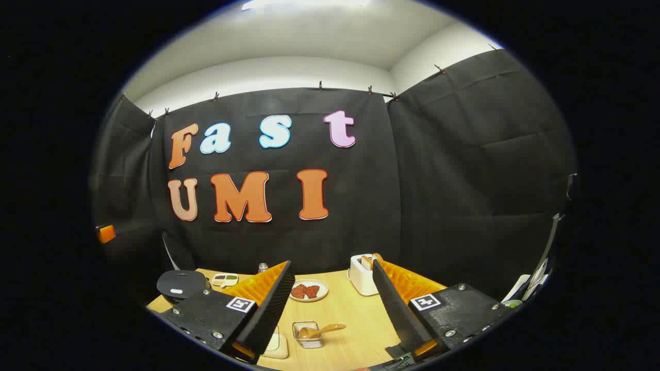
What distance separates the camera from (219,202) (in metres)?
0.792

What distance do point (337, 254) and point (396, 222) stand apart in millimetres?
428

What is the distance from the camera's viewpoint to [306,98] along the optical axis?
0.915 meters

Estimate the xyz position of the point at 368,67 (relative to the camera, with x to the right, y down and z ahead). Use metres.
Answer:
(0.405, -1.480, 1.268)

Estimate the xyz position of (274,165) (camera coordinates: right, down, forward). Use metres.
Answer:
(-0.314, -0.150, 0.859)

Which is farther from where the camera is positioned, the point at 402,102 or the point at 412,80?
the point at 412,80

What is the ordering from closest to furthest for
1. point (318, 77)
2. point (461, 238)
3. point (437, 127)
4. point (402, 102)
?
point (461, 238), point (437, 127), point (402, 102), point (318, 77)

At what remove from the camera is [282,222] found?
857mm

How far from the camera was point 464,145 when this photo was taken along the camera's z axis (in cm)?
58.0

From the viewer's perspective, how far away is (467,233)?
0.544 meters

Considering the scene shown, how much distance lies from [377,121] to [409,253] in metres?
1.001

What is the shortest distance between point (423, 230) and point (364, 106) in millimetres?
984

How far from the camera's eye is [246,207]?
0.827 meters

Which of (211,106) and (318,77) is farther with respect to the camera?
(318,77)

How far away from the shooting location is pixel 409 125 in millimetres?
915

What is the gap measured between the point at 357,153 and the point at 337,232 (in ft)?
1.767

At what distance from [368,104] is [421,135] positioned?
45.0cm

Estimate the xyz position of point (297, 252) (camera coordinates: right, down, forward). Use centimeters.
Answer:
(-19.0, 41.1, 86.1)

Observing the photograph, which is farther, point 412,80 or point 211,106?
point 412,80

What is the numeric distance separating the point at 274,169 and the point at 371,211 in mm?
616

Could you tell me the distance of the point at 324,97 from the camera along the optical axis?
0.940 m

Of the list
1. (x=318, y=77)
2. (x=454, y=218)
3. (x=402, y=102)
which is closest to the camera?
(x=454, y=218)

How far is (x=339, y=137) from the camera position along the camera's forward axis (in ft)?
3.075
